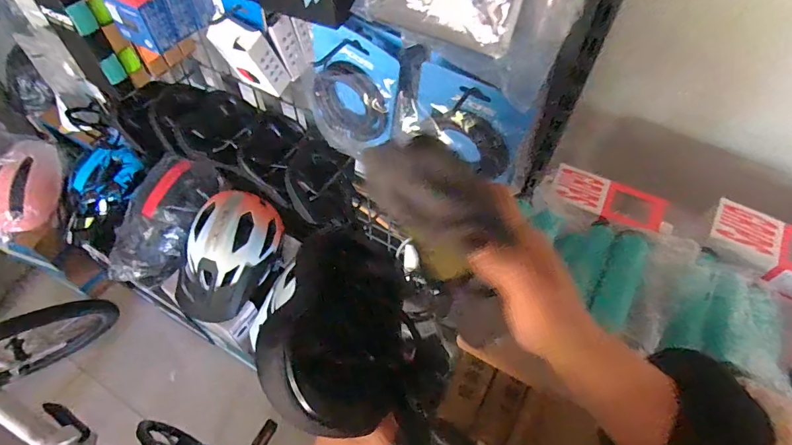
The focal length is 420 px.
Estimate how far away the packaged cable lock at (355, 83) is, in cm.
56.6
